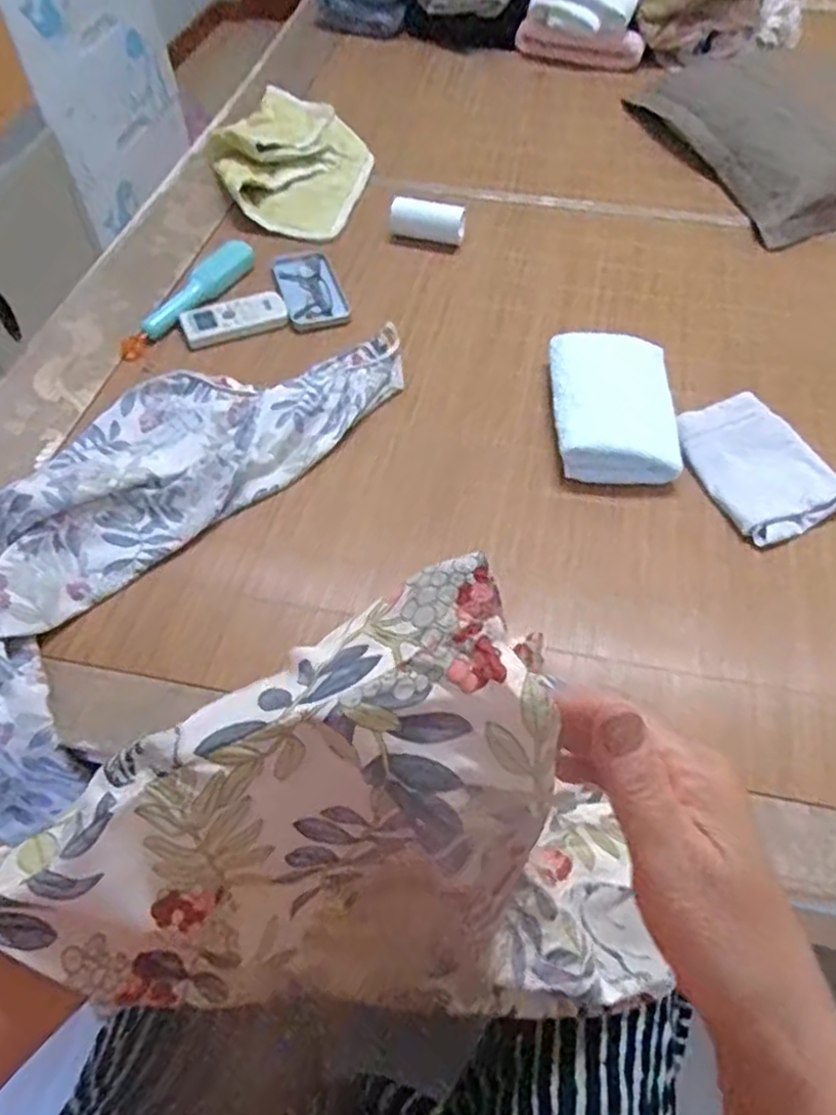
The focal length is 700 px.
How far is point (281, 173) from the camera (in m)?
1.018
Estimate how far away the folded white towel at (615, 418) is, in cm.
74.2
